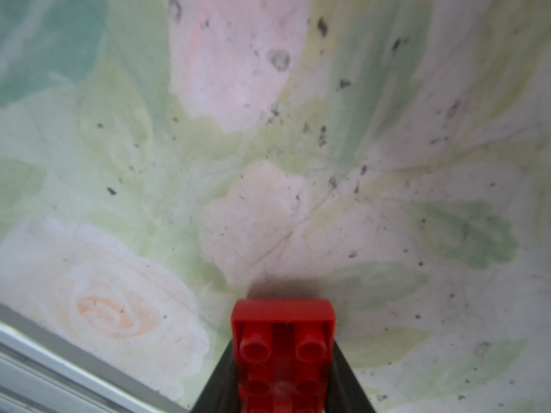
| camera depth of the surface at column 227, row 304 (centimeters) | 9.1 |
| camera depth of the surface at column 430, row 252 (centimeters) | 8.0 |
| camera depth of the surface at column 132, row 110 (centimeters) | 6.6 |
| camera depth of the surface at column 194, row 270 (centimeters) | 8.5 |
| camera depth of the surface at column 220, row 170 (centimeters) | 7.2 |
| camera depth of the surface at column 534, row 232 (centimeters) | 7.6 |
